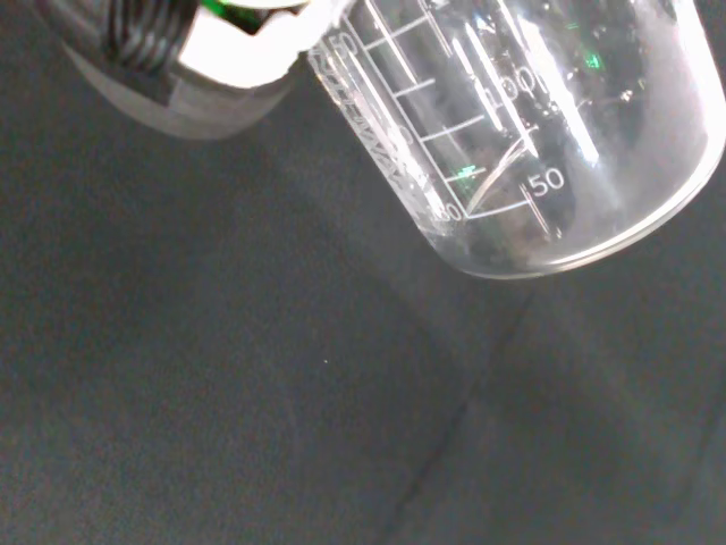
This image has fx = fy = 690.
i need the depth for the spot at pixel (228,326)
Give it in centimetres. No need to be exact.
27 cm
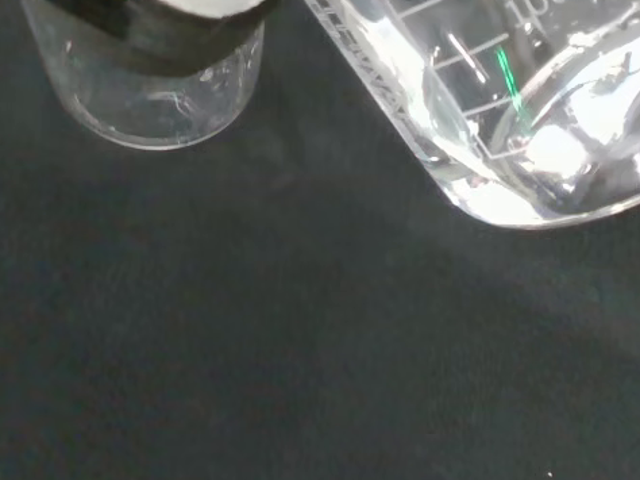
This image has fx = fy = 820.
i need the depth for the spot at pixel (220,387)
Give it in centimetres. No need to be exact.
23 cm
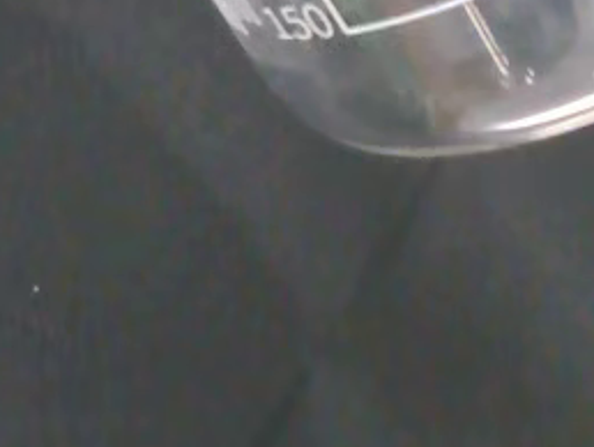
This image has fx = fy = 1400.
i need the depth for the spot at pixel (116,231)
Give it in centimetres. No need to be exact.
30 cm
